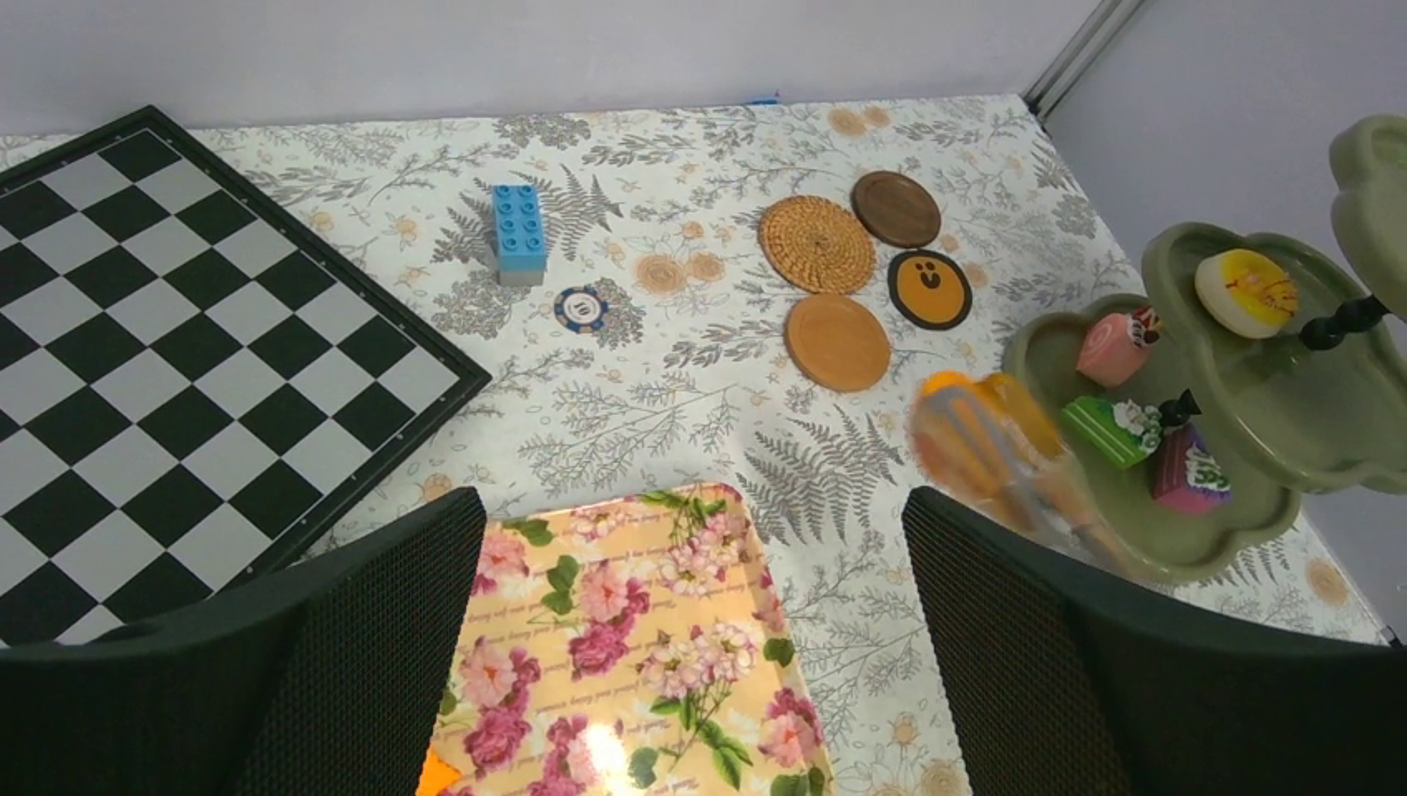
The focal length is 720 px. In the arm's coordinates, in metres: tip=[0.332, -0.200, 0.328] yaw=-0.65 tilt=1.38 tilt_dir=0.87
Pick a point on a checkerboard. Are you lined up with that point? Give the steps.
Checkerboard: at (226, 382)
Going straight down, the gripper lands at: (561, 687)
Error right in the picture ≈ -0.218 m
Error up in the picture ≈ 0.161 m
Picture right, in the arm's axes = (cos(yaw), sin(yaw)) = (cos(-0.65), sin(-0.65)) = (0.796, -0.605)
Picture up, in the arm's axes = (-sin(yaw), cos(yaw)) = (0.605, 0.796)
Move = error right × picture right + error up × picture up = -0.218 × (0.796, -0.605) + 0.161 × (0.605, 0.796) = (-0.076, 0.260) m
New position = tip + move = (0.332, -0.200) + (-0.076, 0.260) = (0.256, 0.060) m
Length of the move = √((-0.076)² + 0.260²) = 0.271 m
Lined up (within 0.02 m)? 0.271 ≥ 0.02, so no
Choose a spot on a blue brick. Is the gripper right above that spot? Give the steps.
Blue brick: at (520, 231)
Going straight down, the gripper lands at: (561, 687)
Error right in the picture ≈ -0.064 m
Error up in the picture ≈ 0.297 m
Picture right, in the arm's axes = (cos(yaw), sin(yaw)) = (cos(-0.65), sin(-0.65)) = (0.796, -0.605)
Picture up, in the arm's axes = (-sin(yaw), cos(yaw)) = (0.605, 0.796)
Move = error right × picture right + error up × picture up = -0.064 × (0.796, -0.605) + 0.297 × (0.605, 0.796) = (0.129, 0.275) m
New position = tip + move = (0.332, -0.200) + (0.129, 0.275) = (0.461, 0.075) m
Length of the move = √(0.129² + 0.275²) = 0.304 m
Lined up (within 0.02 m)? 0.304 ≥ 0.02, so no
